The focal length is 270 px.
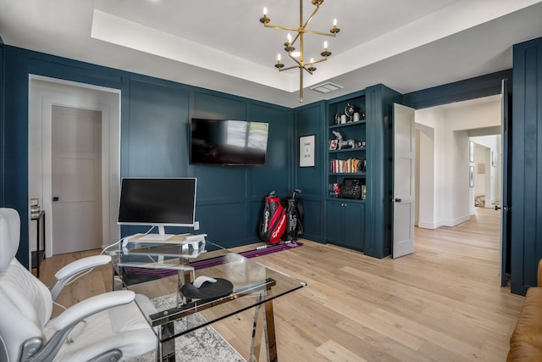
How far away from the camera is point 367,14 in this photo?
8.98 feet

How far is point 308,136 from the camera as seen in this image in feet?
16.5

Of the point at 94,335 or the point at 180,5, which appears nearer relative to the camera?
the point at 94,335

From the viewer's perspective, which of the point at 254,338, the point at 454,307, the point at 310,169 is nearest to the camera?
the point at 254,338

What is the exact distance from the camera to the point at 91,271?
10.7ft

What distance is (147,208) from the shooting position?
2854mm

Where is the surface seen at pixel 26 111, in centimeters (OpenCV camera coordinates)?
(-260, -74, 287)

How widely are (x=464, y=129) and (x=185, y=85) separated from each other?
6.03 metres

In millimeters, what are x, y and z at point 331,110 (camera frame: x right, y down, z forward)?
(1068, -1240, 4758)

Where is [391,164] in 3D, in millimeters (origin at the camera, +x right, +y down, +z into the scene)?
(1848, -246, 4129)

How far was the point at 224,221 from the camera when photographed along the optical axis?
438 centimetres

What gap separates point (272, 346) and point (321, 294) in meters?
1.18

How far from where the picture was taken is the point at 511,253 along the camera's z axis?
9.53 feet

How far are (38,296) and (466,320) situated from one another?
3.02 meters

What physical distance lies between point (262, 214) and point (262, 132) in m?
1.45

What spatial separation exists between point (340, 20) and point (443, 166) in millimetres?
4977

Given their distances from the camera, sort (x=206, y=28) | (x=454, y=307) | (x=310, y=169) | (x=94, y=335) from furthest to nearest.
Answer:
(x=310, y=169)
(x=206, y=28)
(x=454, y=307)
(x=94, y=335)

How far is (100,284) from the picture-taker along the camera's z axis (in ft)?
9.50

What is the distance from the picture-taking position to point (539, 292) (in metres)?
1.78

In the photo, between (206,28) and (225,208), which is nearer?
(206,28)

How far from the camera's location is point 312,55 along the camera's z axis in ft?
12.1

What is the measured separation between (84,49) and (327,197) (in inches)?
153
